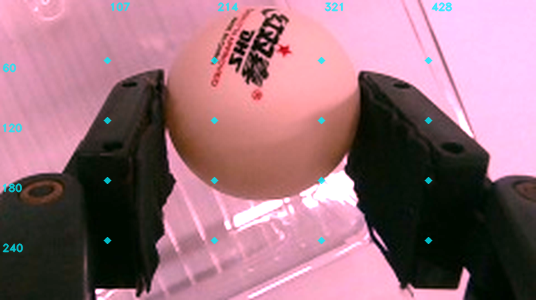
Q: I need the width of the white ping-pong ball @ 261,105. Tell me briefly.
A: Width-wise, the white ping-pong ball @ 261,105 comes in at 3.8 centimeters.
